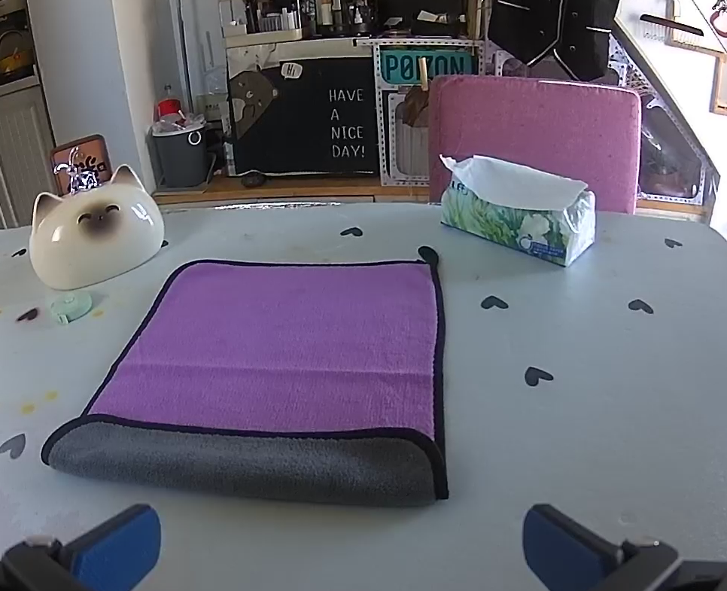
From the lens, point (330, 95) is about 2.08 meters away.
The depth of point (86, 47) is 1.95 meters.
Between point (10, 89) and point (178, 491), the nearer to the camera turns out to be point (178, 491).
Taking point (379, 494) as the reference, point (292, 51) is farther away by 1.69 meters.
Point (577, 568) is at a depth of 0.09 meters.
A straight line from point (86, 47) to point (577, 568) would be 2.45 meters long.
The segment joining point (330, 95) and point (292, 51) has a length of 0.24 meters.
